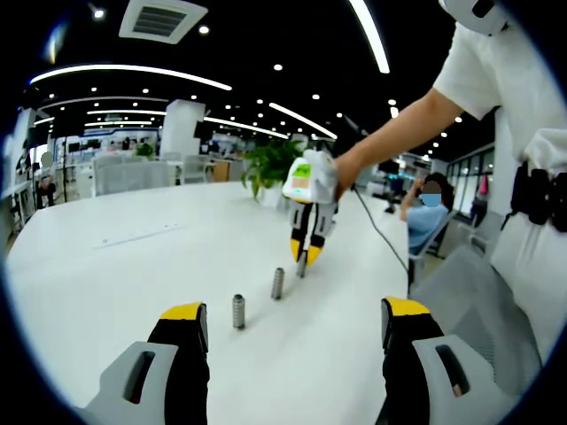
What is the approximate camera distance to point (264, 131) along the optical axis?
563.0 centimetres

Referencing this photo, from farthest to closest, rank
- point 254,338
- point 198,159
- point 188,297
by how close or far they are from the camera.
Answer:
1. point 198,159
2. point 188,297
3. point 254,338

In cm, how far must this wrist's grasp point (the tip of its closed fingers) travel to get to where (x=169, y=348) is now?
8.4

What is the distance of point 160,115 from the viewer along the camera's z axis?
4.259 meters

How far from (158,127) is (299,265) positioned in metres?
6.557

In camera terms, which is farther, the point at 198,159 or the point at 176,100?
the point at 176,100

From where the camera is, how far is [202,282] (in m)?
0.289

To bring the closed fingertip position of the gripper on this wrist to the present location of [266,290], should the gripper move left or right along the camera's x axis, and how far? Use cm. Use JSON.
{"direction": "left", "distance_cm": 4.7}

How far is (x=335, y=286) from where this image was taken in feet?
1.126

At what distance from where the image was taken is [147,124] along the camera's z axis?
426.4 cm

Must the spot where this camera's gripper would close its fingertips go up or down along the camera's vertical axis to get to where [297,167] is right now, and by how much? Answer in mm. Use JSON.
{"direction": "up", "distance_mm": 128}

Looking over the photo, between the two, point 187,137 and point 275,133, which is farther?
point 275,133

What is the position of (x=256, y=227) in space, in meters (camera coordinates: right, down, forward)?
(-0.108, 0.034, 0.578)

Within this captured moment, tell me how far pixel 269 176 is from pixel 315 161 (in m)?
0.506

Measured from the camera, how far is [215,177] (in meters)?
4.279

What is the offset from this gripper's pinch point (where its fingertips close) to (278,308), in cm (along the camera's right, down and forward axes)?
(-2.3, 8.5, 15.1)

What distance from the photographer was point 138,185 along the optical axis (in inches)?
30.47

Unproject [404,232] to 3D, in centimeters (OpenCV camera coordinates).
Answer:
(52.6, 7.5, 76.1)

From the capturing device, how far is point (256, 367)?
0.161 metres

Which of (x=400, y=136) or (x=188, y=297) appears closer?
(x=188, y=297)

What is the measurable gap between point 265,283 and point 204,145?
18.870 feet

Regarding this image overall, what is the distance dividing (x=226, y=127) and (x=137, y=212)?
19.759ft

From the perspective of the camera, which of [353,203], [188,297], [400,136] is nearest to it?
[188,297]

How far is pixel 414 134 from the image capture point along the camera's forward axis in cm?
26.3

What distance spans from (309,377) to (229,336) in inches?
4.49

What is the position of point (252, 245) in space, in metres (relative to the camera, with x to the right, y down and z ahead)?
(-0.097, 0.073, 0.456)

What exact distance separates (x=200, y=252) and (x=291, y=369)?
0.307 meters
